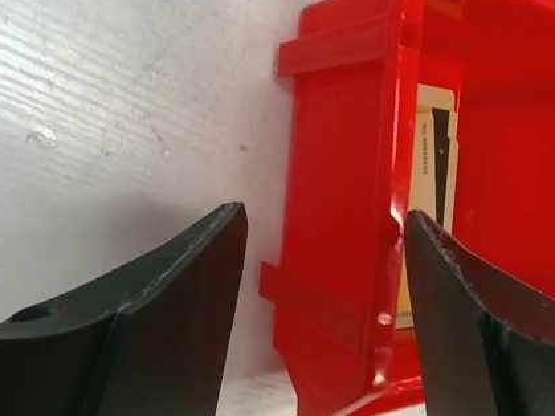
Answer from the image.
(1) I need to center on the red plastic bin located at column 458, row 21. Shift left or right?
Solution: right
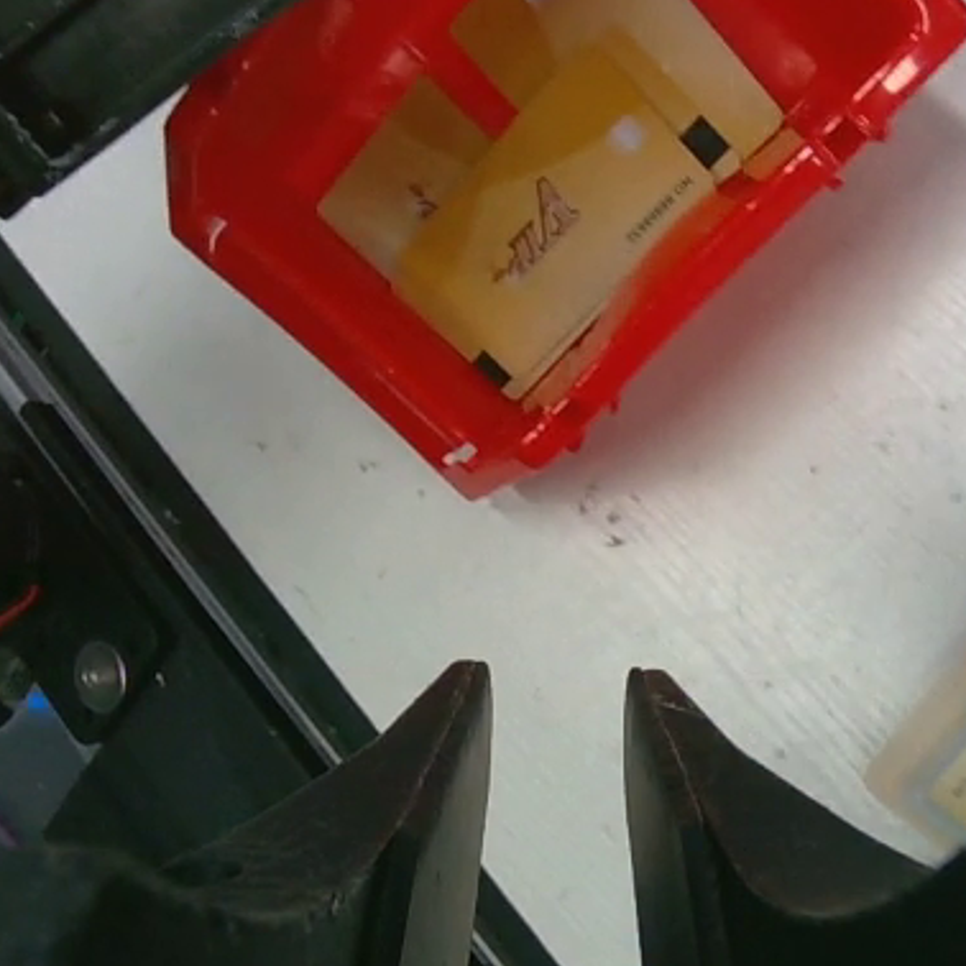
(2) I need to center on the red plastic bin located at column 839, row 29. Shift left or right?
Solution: right
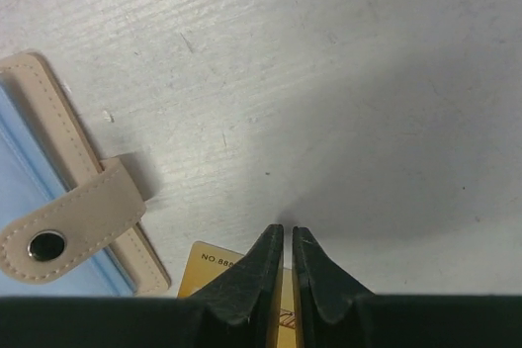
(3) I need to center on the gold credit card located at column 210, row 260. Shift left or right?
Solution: left
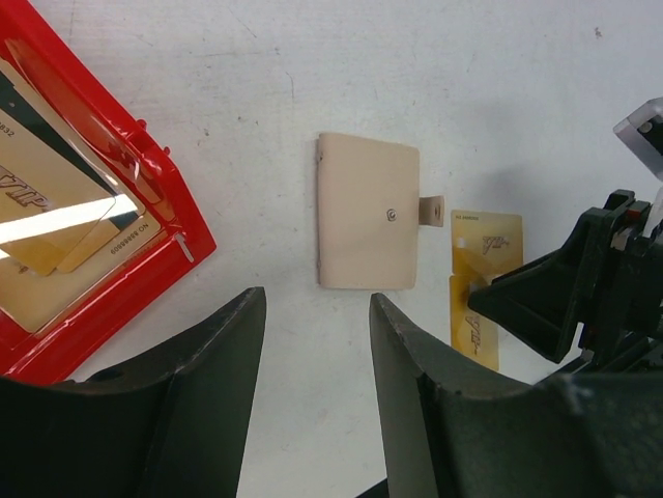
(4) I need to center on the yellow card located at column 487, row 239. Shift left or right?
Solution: right
